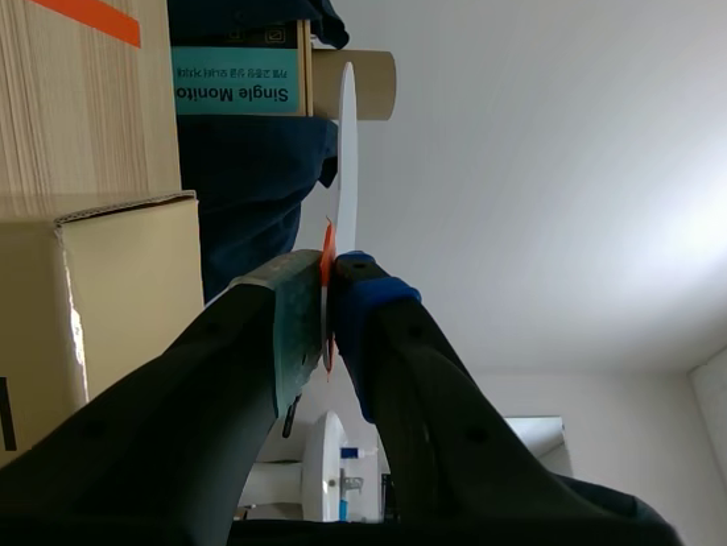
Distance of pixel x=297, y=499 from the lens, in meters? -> approximately 2.209 m
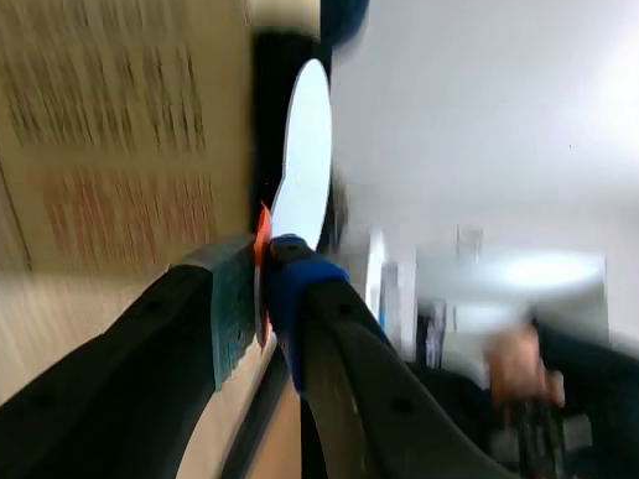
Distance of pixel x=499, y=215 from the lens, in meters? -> approximately 2.425 m
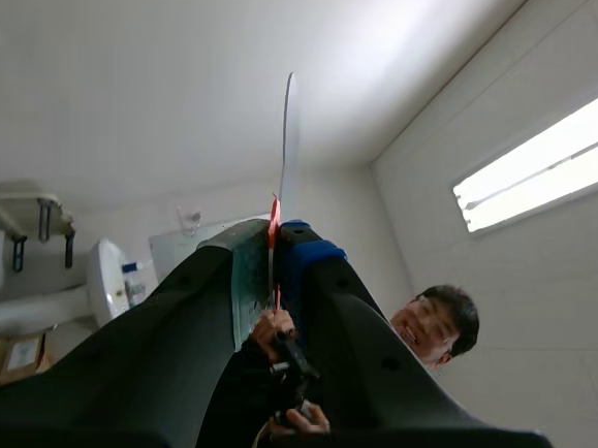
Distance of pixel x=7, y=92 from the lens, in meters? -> approximately 1.274 m
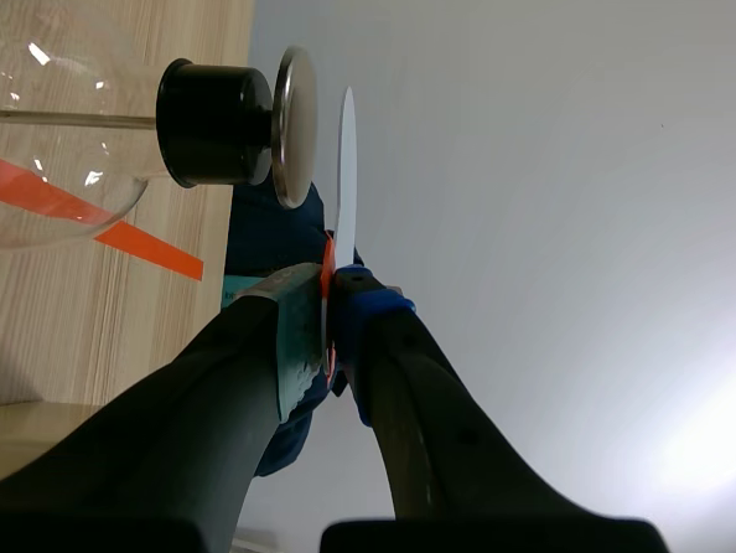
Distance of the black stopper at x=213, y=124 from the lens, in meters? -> approximately 0.140 m
